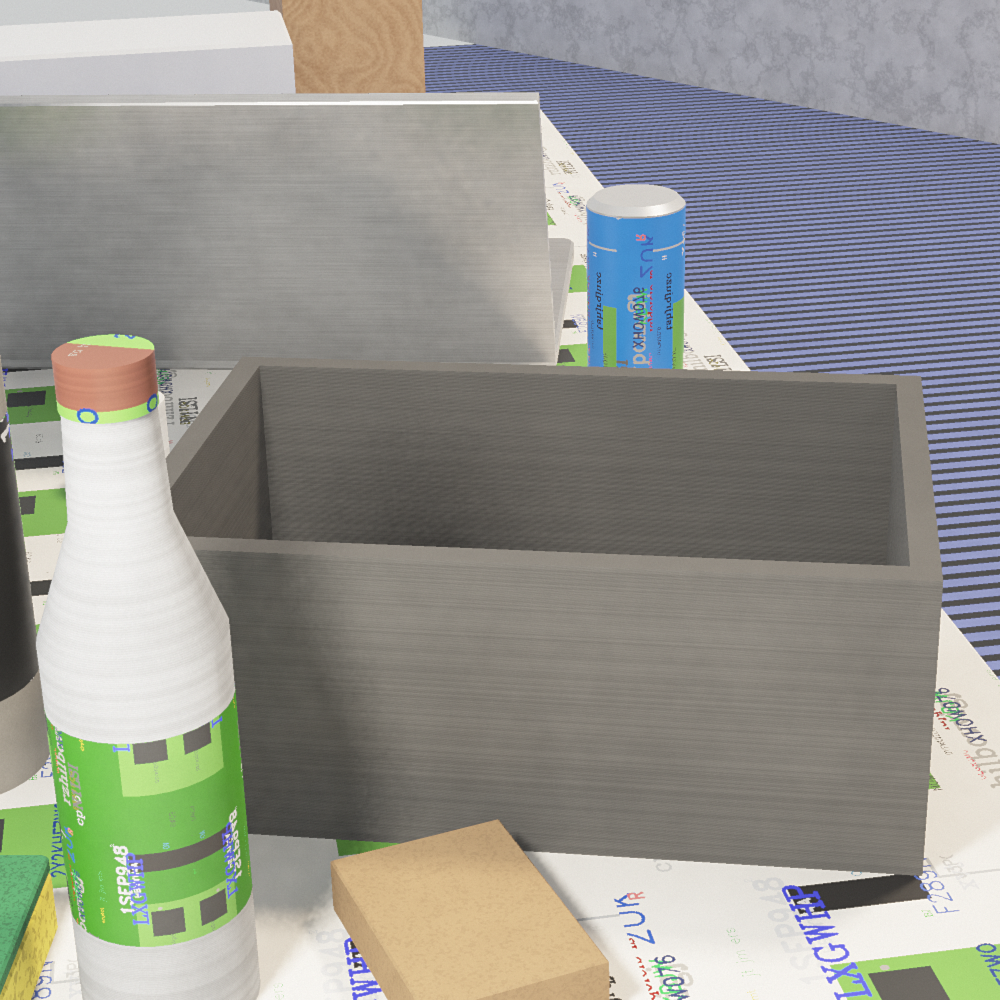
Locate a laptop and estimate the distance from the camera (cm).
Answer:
(279, 227), 115.1 cm

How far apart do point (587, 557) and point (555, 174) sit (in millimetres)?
969

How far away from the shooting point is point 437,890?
0.72m

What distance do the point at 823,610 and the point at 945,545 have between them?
6.195 ft

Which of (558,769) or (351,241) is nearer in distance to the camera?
(558,769)

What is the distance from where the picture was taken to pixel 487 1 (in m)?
5.31

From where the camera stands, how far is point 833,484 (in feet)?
2.96

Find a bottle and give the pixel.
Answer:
(141, 707)

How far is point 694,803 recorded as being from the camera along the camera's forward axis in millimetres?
756

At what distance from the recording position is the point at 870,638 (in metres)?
0.72

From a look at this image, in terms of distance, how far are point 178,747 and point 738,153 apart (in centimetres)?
380.5

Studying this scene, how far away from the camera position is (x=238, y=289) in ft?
3.93

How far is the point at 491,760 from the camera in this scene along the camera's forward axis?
762mm

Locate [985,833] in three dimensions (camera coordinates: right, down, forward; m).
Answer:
(0.183, 0.126, 0.779)

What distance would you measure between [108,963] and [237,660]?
0.438ft

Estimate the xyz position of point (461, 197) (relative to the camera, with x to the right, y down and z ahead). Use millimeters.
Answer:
(-21, -164, 1122)

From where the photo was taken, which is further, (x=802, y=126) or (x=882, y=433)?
(x=802, y=126)

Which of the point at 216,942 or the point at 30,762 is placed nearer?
the point at 216,942

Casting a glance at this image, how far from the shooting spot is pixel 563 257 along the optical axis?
4.638ft
